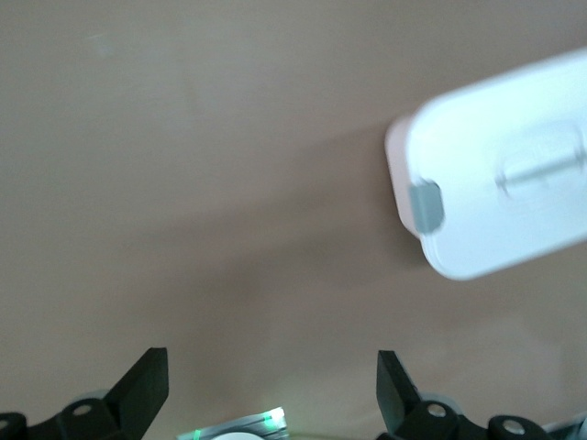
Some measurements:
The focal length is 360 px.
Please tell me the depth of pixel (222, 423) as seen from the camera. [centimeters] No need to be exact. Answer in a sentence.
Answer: The camera is separated from pixel (222, 423) by 60 centimeters.
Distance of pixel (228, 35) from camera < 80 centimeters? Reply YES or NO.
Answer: YES.
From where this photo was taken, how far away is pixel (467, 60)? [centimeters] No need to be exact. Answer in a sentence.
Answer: From the viewpoint of this photo, pixel (467, 60) is 45 centimeters away.
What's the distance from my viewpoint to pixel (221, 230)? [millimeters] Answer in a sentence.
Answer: Pixel (221, 230) has a depth from the camera of 505 millimeters.
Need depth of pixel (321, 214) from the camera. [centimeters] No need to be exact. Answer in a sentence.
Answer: Pixel (321, 214) is at a depth of 51 centimeters.
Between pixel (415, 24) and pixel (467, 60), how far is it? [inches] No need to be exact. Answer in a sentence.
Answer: The vector from pixel (467, 60) to pixel (415, 24) has a length of 3 inches.
